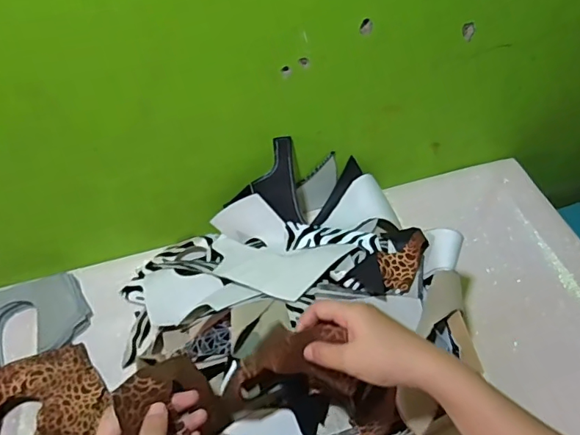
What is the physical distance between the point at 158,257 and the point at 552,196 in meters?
0.739

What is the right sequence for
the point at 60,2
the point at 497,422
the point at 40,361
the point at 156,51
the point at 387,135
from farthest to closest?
the point at 387,135, the point at 40,361, the point at 156,51, the point at 60,2, the point at 497,422

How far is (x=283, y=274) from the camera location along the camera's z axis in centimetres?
61.1

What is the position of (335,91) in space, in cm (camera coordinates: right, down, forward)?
(6.6, -17.4, 65.5)

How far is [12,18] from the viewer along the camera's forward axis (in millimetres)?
515

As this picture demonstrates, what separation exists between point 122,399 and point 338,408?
219mm

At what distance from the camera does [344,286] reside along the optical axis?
588mm

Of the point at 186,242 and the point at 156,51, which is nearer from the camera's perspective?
the point at 156,51

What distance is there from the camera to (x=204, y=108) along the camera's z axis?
2.019ft

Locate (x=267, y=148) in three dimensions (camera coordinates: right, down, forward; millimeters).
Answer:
(-26, -98, 676)

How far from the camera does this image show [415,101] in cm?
68.9

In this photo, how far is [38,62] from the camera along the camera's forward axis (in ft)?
1.829

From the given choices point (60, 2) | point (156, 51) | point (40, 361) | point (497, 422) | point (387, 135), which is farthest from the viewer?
point (387, 135)

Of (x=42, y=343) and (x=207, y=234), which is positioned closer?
(x=42, y=343)

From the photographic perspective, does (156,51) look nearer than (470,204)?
Yes

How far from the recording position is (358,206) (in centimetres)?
73.7

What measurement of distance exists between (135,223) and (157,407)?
0.390 meters

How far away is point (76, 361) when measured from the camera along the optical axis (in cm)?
65.6

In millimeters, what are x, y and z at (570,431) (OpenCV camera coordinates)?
(326, 245, 557)

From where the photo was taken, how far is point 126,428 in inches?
15.73

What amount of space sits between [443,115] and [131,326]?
1.746ft

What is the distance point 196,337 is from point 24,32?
0.374 meters

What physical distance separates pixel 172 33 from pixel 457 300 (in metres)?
0.431
